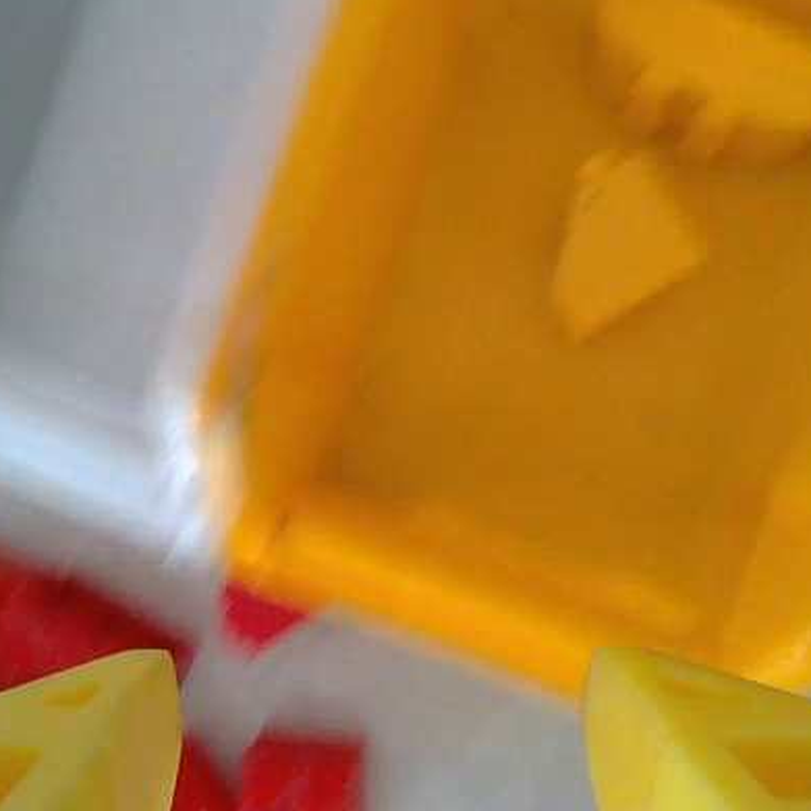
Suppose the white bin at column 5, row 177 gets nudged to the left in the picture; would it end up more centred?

no

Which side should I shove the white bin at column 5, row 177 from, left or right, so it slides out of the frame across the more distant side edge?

left

